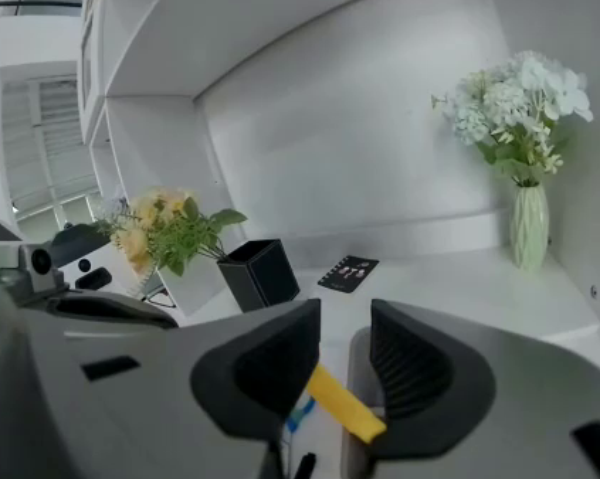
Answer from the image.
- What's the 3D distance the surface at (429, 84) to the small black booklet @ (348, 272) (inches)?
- I get 14.3 inches.
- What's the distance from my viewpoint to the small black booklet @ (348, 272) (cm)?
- The depth is 39.8 centimetres.
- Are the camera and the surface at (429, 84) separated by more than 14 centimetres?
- Yes.
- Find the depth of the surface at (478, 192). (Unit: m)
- About 0.277 metres from the camera.
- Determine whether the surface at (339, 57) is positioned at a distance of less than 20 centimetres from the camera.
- No.
